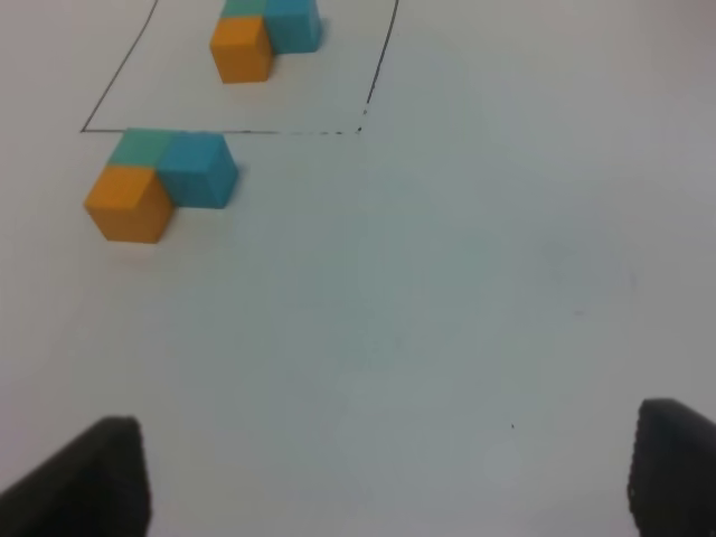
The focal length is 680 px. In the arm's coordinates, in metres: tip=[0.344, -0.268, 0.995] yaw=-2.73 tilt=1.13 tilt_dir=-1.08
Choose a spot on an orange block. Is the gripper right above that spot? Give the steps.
Orange block: pixel (128, 204)
Going straight down, the gripper lands: below the image
Offset right in the image ≈ -0.169 m
Offset up in the image ≈ 0.267 m
Image right, in the arm's axes = (cos(yaw), sin(yaw)) = (cos(-2.73), sin(-2.73)) = (-0.916, -0.400)
Image up, in the arm's axes = (-sin(yaw), cos(yaw)) = (0.400, -0.916)
Move = offset right × image right + offset up × image up = -0.169 × (-0.916, -0.400) + 0.267 × (0.400, -0.916) = (0.262, -0.177) m
Goal = tip + move = (0.344, -0.268) + (0.262, -0.177) = (0.606, -0.445) m
Length of the move = √(0.262² + (-0.177)²) = 0.316 m
Lined up (within 0.02 m)? 0.316 ≥ 0.02, so no
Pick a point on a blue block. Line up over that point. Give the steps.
Blue block: pixel (197, 172)
Going straight down, the gripper lands: below the image
Offset right in the image ≈ -0.128 m
Offset up in the image ≈ 0.290 m
Image right, in the arm's axes = (cos(yaw), sin(yaw)) = (cos(-2.73), sin(-2.73)) = (-0.916, -0.400)
Image up, in the arm's axes = (-sin(yaw), cos(yaw)) = (0.400, -0.916)
Move = offset right × image right + offset up × image up = -0.128 × (-0.916, -0.400) + 0.290 × (0.400, -0.916) = (0.233, -0.214) m
Goal = tip + move = (0.344, -0.268) + (0.233, -0.214) = (0.577, -0.482) m
Length of the move = √(0.233² + (-0.214)²) = 0.316 m
Lined up to begin with (within 0.02 m)? 0.316 ≥ 0.02, so no
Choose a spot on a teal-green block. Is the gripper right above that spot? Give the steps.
Teal-green block: pixel (142, 145)
Going straight down, the gripper lands: below the image
Offset right in the image ≈ -0.168 m
Offset up in the image ≈ 0.320 m
Image right, in the arm's axes = (cos(yaw), sin(yaw)) = (cos(-2.73), sin(-2.73)) = (-0.916, -0.400)
Image up, in the arm's axes = (-sin(yaw), cos(yaw)) = (0.400, -0.916)
Move = offset right × image right + offset up × image up = -0.168 × (-0.916, -0.400) + 0.320 × (0.400, -0.916) = (0.282, -0.226) m
Goal = tip + move = (0.344, -0.268) + (0.282, -0.226) = (0.626, -0.494) m
Length of the move = √(0.282² + (-0.226)²) = 0.361 m
Lined up (within 0.02 m)? 0.361 ≥ 0.02, so no
